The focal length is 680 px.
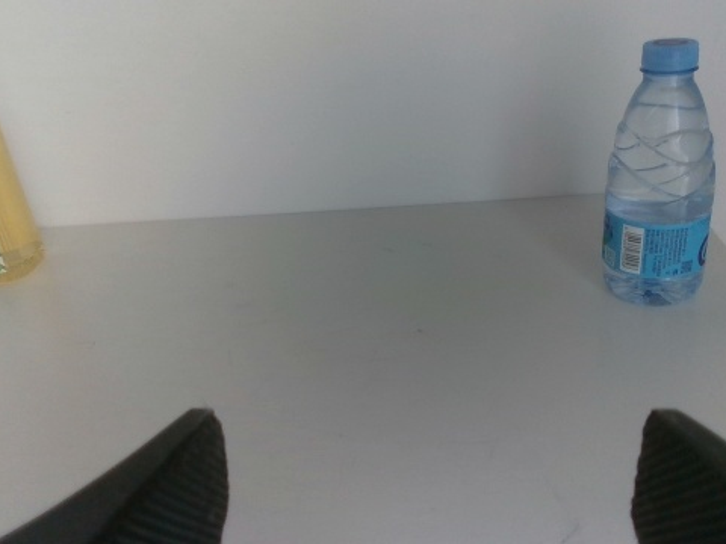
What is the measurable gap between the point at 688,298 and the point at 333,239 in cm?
29.0

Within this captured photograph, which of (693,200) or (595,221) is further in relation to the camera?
(595,221)

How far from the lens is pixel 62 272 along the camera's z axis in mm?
596

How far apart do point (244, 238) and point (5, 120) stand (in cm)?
24.0

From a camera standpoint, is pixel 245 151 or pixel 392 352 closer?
pixel 392 352

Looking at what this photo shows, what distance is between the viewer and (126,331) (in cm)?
49.3

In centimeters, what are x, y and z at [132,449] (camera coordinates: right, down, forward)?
(-12.5, 9.6, 37.6)

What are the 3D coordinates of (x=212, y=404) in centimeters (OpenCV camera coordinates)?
(-8.8, 7.7, 40.4)

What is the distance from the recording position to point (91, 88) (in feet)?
2.005

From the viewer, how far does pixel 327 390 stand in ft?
1.327

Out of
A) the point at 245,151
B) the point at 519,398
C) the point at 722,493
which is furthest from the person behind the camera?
the point at 245,151

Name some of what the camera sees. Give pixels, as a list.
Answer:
- water bottle [658, 179]

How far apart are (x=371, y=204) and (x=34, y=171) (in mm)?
318

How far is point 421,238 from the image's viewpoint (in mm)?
587

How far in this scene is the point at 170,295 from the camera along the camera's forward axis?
1.757ft

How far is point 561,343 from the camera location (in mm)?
423

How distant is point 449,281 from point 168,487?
16.80 inches

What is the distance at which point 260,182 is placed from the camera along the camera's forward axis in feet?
2.123
